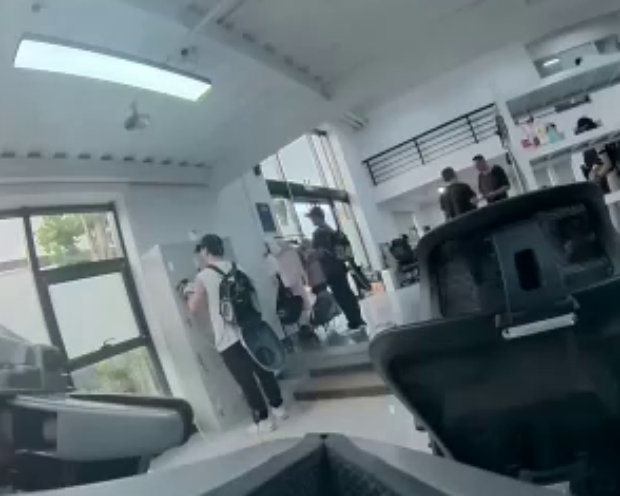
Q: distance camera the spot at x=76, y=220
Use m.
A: Somewhere near 2.81 m.
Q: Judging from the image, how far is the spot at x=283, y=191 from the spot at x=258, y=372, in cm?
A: They're about 347 cm apart.
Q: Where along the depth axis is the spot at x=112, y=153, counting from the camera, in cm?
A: Roughly 281 cm.
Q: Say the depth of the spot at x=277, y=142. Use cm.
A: That's 337 cm.
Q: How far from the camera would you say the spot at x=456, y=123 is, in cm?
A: Estimated at 640 cm.
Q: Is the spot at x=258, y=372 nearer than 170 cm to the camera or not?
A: No
